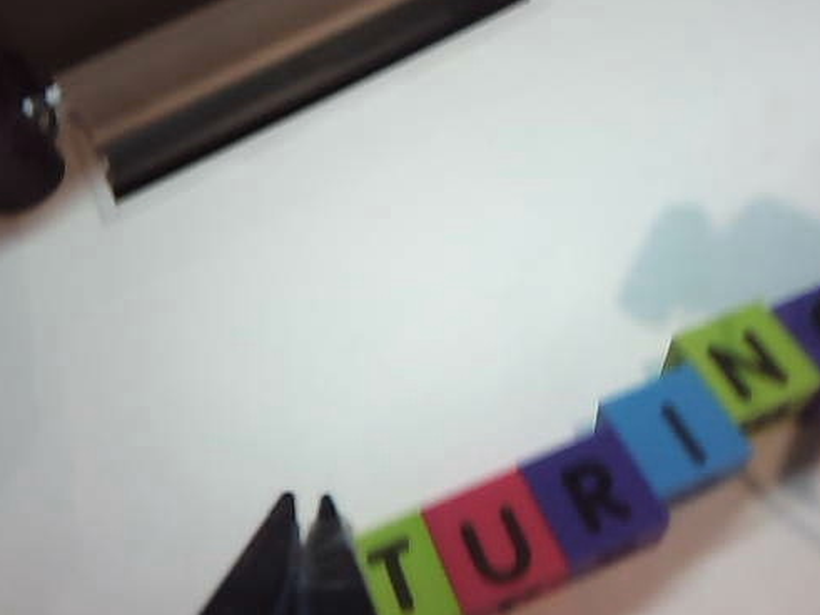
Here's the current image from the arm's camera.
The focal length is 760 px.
### Estimate the purple block at pixel (603, 512)'s real width, not how big it looks in the image.
roughly 1.9 inches

### Give me the width of the light blue block at pixel (677, 432), please.
Something like 2.0 inches.

### What depth would a depth sensor at the camera report for the light blue block at pixel (677, 432)?
Somewhere near 14.1 inches.

